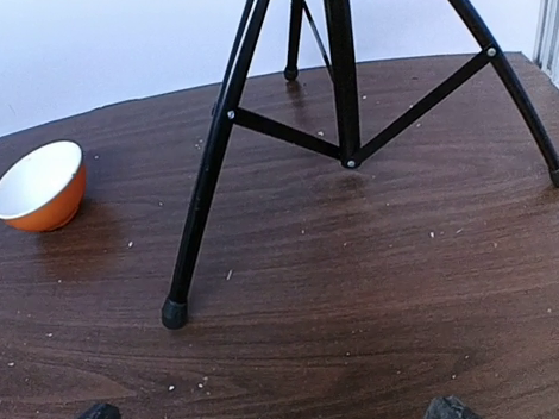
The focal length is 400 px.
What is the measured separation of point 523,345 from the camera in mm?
231

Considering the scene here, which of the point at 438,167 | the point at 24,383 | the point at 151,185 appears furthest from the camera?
the point at 151,185

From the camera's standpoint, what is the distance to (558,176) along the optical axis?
308 millimetres

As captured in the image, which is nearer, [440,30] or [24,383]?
[24,383]

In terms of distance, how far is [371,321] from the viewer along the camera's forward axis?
268 mm

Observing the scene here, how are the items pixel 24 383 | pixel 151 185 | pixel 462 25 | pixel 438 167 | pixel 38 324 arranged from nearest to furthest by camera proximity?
pixel 24 383, pixel 38 324, pixel 438 167, pixel 151 185, pixel 462 25

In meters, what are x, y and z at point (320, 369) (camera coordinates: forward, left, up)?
(0.250, -0.027, -0.105)

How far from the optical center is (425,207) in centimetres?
33.1

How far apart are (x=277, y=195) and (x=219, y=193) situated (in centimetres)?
5.8

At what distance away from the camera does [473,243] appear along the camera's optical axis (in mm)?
297

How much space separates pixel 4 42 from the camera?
493mm

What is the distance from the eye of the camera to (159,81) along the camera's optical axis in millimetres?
555

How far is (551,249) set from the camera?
27.7 centimetres

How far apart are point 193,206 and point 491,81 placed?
416 mm

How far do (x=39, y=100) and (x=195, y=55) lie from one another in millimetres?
283

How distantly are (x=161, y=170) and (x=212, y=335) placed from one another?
0.214 meters

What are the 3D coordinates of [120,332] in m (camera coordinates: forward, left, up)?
(0.292, 0.125, -0.097)

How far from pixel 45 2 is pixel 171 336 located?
19.56 inches

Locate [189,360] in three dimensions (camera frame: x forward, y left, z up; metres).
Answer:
(0.269, 0.063, -0.107)

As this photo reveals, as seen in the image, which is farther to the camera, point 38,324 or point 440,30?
point 440,30

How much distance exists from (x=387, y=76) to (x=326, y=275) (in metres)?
0.308

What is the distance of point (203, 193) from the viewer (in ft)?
0.820

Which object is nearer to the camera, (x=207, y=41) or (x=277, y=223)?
(x=277, y=223)
